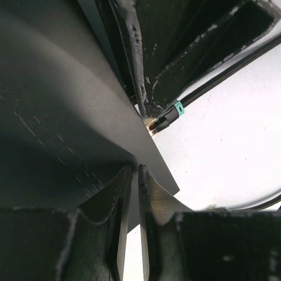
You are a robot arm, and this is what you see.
**Question:** Give me the range from the camera to pixel [196, 180]. Answer in mm. Format: JSON
**Answer:** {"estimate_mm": 225}

**Question:** how far away is pixel [269, 163] from the camera in this shot
Answer in mm. Format: JSON
**Answer:** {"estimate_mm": 276}

**Question:** What's the as-the-crow-flies distance from pixel [182, 17] to the box seen at [33, 105]? Answer in mm. Format: JSON
**Answer:** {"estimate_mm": 86}

**Question:** What's the range from the camera to the box seen at [33, 105]? Answer in mm. Format: JSON
**Answer:** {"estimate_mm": 122}

**Question:** Say which is nearer to the lens: pixel [176, 185] or pixel [182, 17]. Format: JSON
**Answer:** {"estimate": "pixel [182, 17]"}

**Question:** How far are pixel [37, 16] and pixel [50, 29] from each other? Answer in mm. Format: JSON
**Answer:** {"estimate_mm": 8}

**Question:** What is the depth value of pixel [50, 29]? Answer in mm. Format: JSON
**Answer:** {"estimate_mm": 113}

